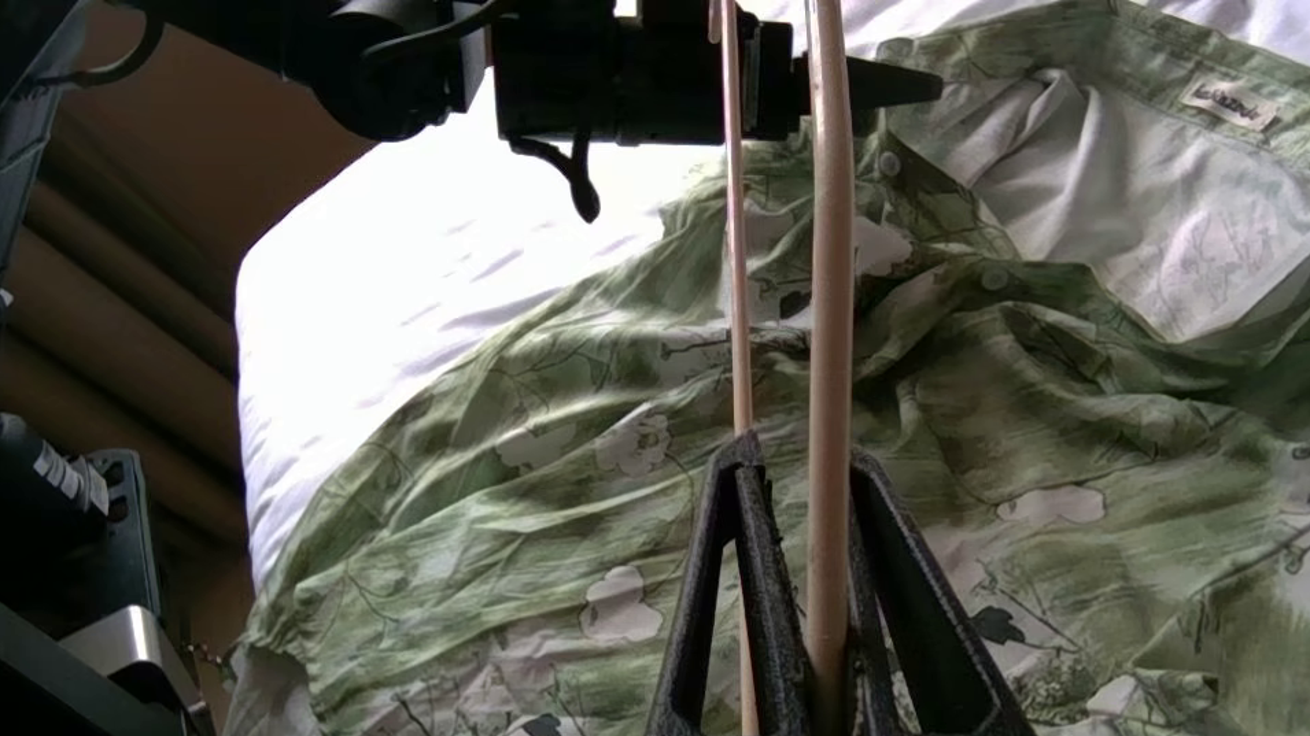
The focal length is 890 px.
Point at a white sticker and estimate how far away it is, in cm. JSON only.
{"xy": [1211, 93], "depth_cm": 43.7}
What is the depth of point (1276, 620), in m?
0.31
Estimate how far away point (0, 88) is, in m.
0.43
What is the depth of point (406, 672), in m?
0.45
